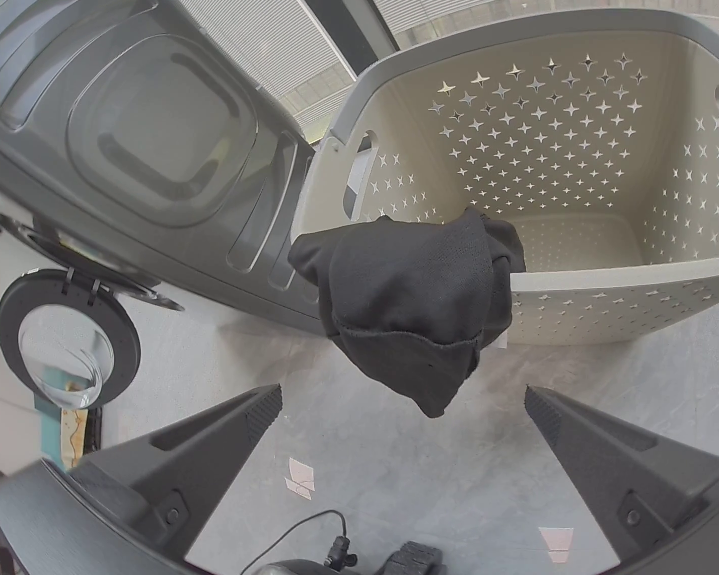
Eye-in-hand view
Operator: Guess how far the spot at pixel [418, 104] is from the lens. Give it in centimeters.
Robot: 26.5 centimeters
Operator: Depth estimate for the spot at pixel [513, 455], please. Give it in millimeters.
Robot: 325 millimeters
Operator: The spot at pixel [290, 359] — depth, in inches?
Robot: 25.7 inches
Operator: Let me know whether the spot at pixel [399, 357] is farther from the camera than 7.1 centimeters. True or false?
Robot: true
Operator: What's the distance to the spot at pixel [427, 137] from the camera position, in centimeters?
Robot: 30.5 centimeters
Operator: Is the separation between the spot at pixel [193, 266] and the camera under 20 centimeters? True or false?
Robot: false
